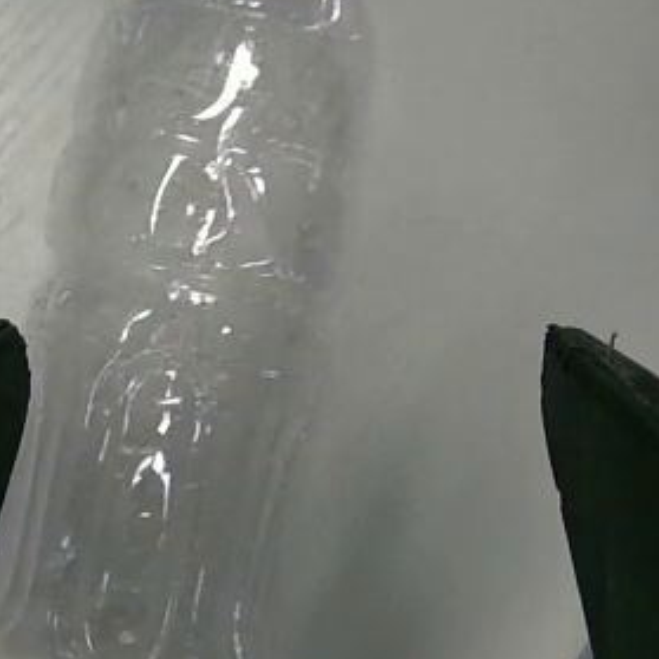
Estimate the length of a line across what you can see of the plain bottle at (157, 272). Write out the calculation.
Real size ≈ 6.7 cm
Edges: (60, 254), (318, 302)
Size in the image = sqrt((318 - 60)^2 + (302 - 254)^2) = 262 px
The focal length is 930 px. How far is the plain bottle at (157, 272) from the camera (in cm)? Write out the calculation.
Distance = focal length * real size / size in the image = 930 * 6.7 / 262 = 23.8 cm
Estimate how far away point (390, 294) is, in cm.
25.0
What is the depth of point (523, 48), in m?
0.267
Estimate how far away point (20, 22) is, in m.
0.226
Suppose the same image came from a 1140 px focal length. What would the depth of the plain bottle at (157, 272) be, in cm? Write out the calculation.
Distance = focal length * real size / size in the image = 1140 * 6.7 / 262 = 29.2 cm
